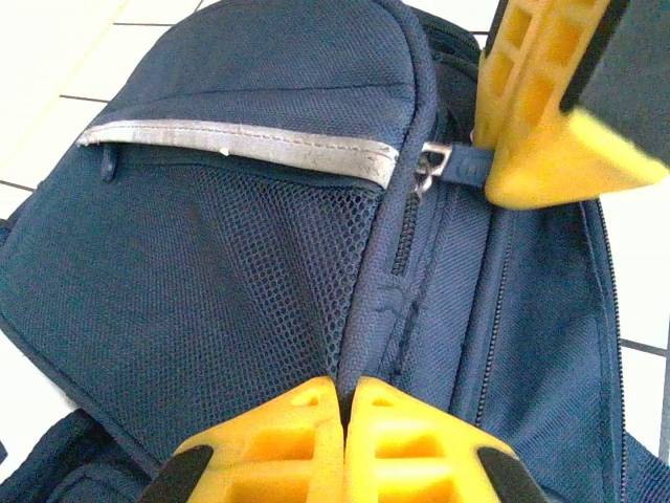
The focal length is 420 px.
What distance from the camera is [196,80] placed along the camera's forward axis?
157mm

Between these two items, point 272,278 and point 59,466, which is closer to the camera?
point 272,278

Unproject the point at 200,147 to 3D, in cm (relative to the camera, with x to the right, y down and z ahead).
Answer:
(-4.3, -3.5, 13.4)

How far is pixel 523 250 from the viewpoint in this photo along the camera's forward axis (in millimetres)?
153

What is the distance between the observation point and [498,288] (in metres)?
0.128

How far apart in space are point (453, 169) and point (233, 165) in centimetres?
6.7

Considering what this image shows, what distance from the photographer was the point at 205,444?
6.5cm

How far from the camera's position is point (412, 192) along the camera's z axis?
0.105m

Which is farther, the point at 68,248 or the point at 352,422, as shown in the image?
the point at 68,248

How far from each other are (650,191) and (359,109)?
199mm

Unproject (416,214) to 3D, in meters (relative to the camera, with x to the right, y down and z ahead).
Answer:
(0.021, -0.010, 0.106)

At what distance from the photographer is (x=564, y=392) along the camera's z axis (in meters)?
0.141

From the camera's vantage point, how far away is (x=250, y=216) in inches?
4.77

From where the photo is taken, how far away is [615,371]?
14.3 centimetres

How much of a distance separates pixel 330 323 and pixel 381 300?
1.3 cm

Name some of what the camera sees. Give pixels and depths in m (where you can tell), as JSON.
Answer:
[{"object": "grey reflective strip", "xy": [241, 141], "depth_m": 0.121}, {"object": "mesh pocket", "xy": [262, 283]}]

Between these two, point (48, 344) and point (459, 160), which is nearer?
point (459, 160)

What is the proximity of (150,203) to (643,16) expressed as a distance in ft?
0.528
